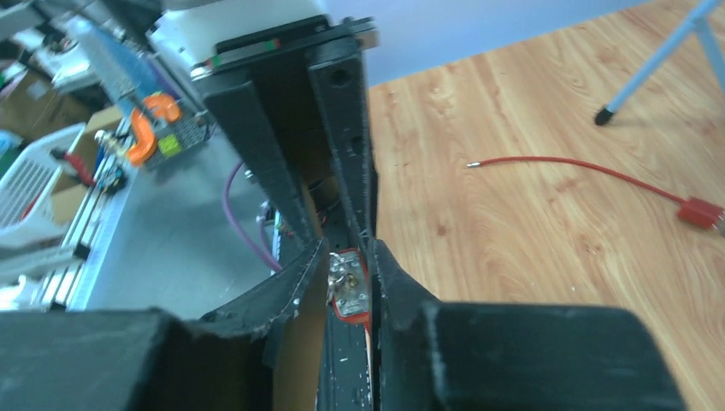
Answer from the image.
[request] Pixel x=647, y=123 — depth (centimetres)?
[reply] 48.2
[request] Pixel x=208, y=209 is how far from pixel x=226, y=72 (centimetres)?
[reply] 54.1
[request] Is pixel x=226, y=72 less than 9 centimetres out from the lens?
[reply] No.
